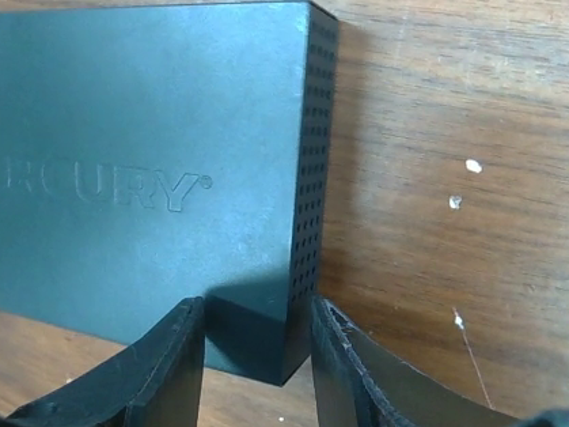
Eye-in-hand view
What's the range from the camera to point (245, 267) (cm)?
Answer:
Around 14.1cm
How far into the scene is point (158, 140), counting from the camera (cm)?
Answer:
Around 14.6cm
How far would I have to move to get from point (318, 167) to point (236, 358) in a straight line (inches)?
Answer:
Around 2.2in
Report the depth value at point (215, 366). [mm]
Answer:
Around 148mm
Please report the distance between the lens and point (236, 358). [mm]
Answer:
Around 145mm
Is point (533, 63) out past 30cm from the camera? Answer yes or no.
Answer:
No
